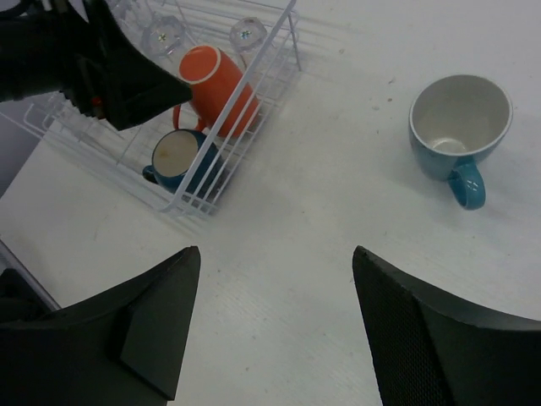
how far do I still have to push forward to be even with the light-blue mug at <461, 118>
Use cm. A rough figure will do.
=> 20 cm in the pointing direction.
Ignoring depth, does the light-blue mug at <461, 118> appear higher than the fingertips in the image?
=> Yes.
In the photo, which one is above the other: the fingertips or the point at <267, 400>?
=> The fingertips appear above the point at <267, 400> in the photo.
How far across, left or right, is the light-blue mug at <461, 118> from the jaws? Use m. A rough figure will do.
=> Probably 0.19 m right.
